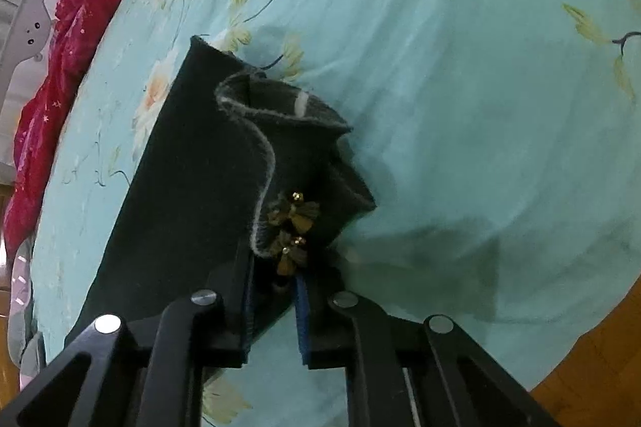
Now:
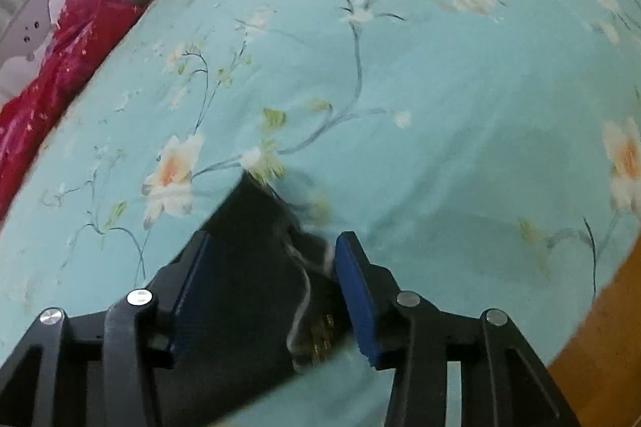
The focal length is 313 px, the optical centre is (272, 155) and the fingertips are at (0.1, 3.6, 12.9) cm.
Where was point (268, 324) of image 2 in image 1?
[240, 221]
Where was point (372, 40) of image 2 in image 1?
out of view
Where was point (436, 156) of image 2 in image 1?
out of view
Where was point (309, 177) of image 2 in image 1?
[276, 28]
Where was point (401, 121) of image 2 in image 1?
out of view
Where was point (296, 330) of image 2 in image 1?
[259, 219]
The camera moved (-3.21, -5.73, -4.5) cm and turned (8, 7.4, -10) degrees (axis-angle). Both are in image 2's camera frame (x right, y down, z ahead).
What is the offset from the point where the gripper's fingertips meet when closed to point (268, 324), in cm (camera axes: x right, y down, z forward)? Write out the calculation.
Match in image 1: (240, 221)
Lens distortion: large, but it mostly cancels out here
Without the rotation = (240, 221) rotated by (-8, -7.4, 10) degrees = (181, 260)
Parallax in x = 181 - 268 = -87 px
Pixels from centre = 181 - 272 = -91 px
Depth = (focal length * move right - pixels from centre * move ahead) / parallax = (313 * (-3.21) - (-91) * (-4.5)) / (-87) = (-1004.73 - 409.5) / (-87) = -1414.23 / (-87) = 16.3 cm
Right of the camera: about -0.3 cm
Down from the camera: about 9.9 cm
Offset = (right, down, depth) - fingertips = (-0.3, 9.9, 16.3) - (0.1, 3.6, 12.9) = (-0.4, 6.3, 3.4) cm
Between the fingers? no
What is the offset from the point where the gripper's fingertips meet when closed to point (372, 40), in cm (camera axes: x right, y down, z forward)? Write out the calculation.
Match in image 1: out of view, so can't triangulate
Depth by eye: about 21.9 cm
Right of the camera: about 7.6 cm
Down from the camera: about -8.8 cm
Offset = (right, down, depth) - fingertips = (7.6, -8.8, 21.9) - (0.1, 3.6, 12.9) = (7.5, -12.4, 9.0) cm
Between the fingers? no
